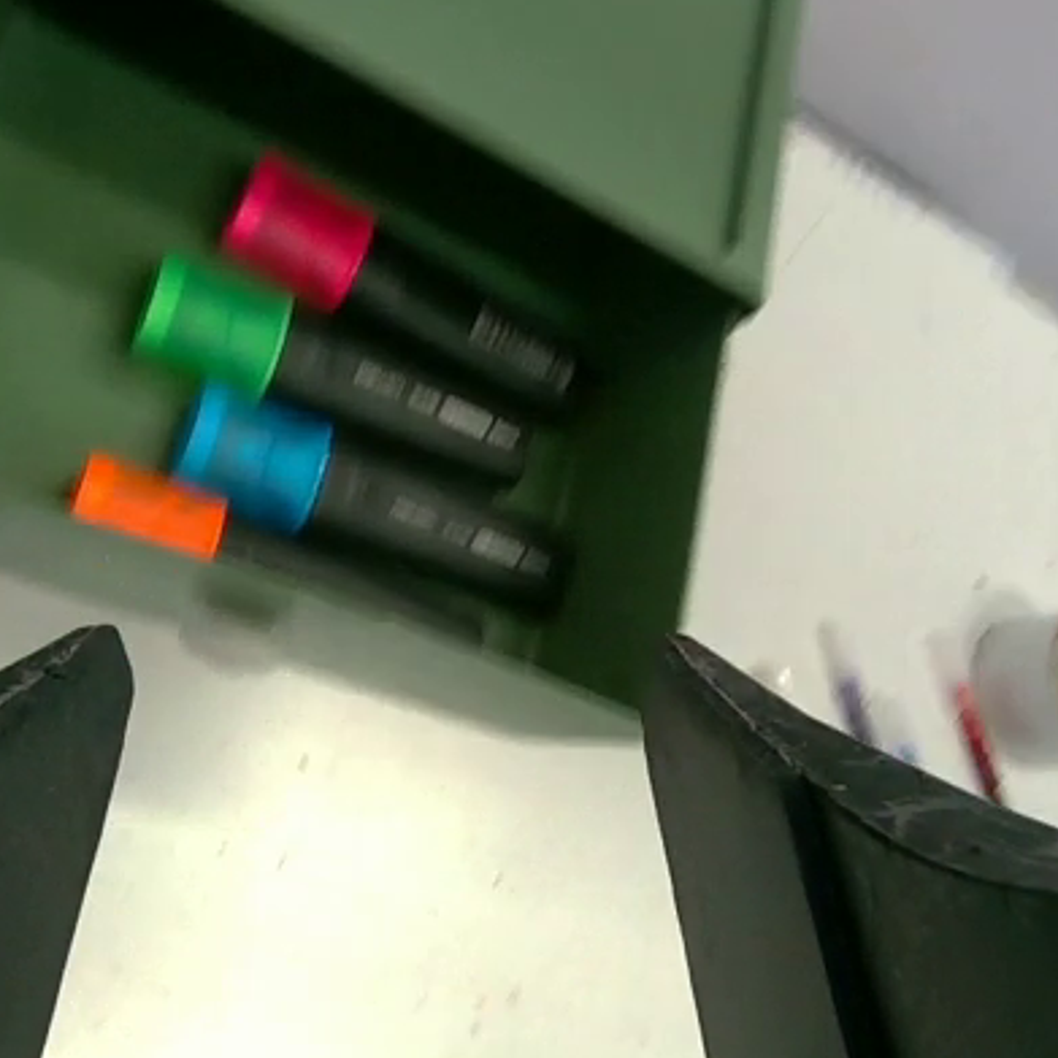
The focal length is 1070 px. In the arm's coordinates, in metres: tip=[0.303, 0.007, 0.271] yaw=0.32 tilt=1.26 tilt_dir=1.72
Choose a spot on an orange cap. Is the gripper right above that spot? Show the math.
Orange cap: pixel (152, 504)
Going straight down, the gripper lands at: (56, 793)
Offset right in the picture ≈ -0.013 m (measured in the arm's xy plane; from this camera angle, the point appears right of the landing spot)
Offset up in the picture ≈ 0.049 m
Picture right, in the arm's axes = (cos(yaw), sin(yaw)) = (cos(0.32), sin(0.32)) = (0.949, 0.315)
Picture up, in the arm's axes = (-sin(yaw), cos(yaw)) = (-0.315, 0.949)
Move = offset right · picture right + offset up · picture up = -0.013 · (0.949, 0.315) + 0.049 · (-0.315, 0.949) = (-0.028, 0.042) m
Target = tip + move = (0.303, 0.007) + (-0.028, 0.042) = (0.275, 0.049) m
Length of the move = √((-0.028)² + 0.042²) = 0.050 m
Lined up (within 0.02 m)? 0.050 ≥ 0.02, so no
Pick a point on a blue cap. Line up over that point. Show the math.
Blue cap: pixel (250, 453)
Going straight down, the gripper lands at: (56, 793)
Offset right in the picture ≈ 0.007 m
Offset up in the picture ≈ 0.065 m
Picture right, in the arm's axes = (cos(yaw), sin(yaw)) = (cos(0.32), sin(0.32)) = (0.949, 0.315)
Picture up, in the arm's axes = (-sin(yaw), cos(yaw)) = (-0.315, 0.949)
Move = offset right · picture right + offset up · picture up = 0.007 · (0.949, 0.315) + 0.065 · (-0.315, 0.949) = (-0.014, 0.064) m
Target = tip + move = (0.303, 0.007) + (-0.014, 0.064) = (0.289, 0.071) m
Length of the move = √((-0.014)² + 0.064²) = 0.066 m
Already lined up (within 0.02 m)? 0.066 ≥ 0.02, so no
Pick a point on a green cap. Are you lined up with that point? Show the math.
Green cap: pixel (212, 320)
Going straight down, the gripper lands at: (56, 793)
Offset right in the picture ≈ -0.006 m (measured in the arm's xy plane; from this camera angle, the point appears right of the landing spot)
Offset up in the picture ≈ 0.094 m
Picture right, in the arm's axes = (cos(yaw), sin(yaw)) = (cos(0.32), sin(0.32)) = (0.949, 0.315)
Picture up, in the arm's axes = (-sin(yaw), cos(yaw)) = (-0.315, 0.949)
Move = offset right · picture right + offset up · picture up = -0.006 · (0.949, 0.315) + 0.094 · (-0.315, 0.949) = (-0.035, 0.087) m
Target = tip + move = (0.303, 0.007) + (-0.035, 0.087) = (0.268, 0.094) m
Length of the move = √((-0.035)² + 0.087²) = 0.094 m
Lined up (within 0.02 m)? 0.094 ≥ 0.02, so no
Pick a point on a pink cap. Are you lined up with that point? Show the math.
Pink cap: pixel (296, 231)
Going straight down, the gripper lands at: (56, 793)
Offset right in the picture ≈ 0.013 m
Offset up in the picture ≈ 0.122 m
Picture right, in the arm's axes = (cos(yaw), sin(yaw)) = (cos(0.32), sin(0.32)) = (0.949, 0.315)
Picture up, in the arm's axes = (-sin(yaw), cos(yaw)) = (-0.315, 0.949)
Move = offset right · picture right + offset up · picture up = 0.013 · (0.949, 0.315) + 0.122 · (-0.315, 0.949) = (-0.026, 0.120) m
Target = tip + move = (0.303, 0.007) + (-0.026, 0.120) = (0.277, 0.127) m
Length of the move = √((-0.026)² + 0.120²) = 0.123 m
Lined up (within 0.02 m)? 0.123 ≥ 0.02, so no
